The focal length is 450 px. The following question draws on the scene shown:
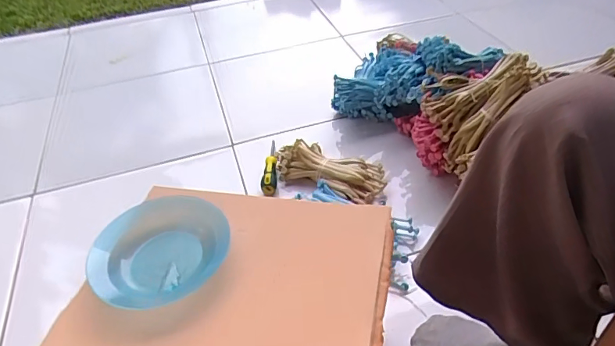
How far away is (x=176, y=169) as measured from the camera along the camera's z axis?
996 millimetres

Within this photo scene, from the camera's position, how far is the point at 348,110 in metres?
0.927

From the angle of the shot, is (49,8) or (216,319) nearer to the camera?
(216,319)

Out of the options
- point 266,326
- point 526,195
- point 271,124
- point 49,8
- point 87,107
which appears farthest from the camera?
point 49,8

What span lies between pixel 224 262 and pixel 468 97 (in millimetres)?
505

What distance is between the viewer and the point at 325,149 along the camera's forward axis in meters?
1.039

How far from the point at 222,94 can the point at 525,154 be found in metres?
1.134

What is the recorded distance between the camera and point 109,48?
4.807 feet

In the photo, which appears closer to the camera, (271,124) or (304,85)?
(304,85)

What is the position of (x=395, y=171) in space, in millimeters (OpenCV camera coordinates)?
(196, -4, 990)

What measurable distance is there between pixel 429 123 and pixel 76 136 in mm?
1152

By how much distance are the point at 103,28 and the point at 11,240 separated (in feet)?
2.464

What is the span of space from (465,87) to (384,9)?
0.828m

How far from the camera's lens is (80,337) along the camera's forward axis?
396 mm

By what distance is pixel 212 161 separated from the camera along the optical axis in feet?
3.213

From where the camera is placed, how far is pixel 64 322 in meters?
0.403

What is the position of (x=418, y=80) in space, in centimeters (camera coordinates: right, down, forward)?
(21.6, -17.9, 85.7)

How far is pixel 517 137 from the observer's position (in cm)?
34.8

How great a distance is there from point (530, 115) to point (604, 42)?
2158mm

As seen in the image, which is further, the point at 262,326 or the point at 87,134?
the point at 87,134

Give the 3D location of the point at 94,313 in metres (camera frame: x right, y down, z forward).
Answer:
(-0.192, 0.127, 0.415)

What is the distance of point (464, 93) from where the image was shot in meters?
0.737

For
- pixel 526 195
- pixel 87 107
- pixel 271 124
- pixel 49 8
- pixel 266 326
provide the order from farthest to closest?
pixel 49 8, pixel 271 124, pixel 87 107, pixel 266 326, pixel 526 195
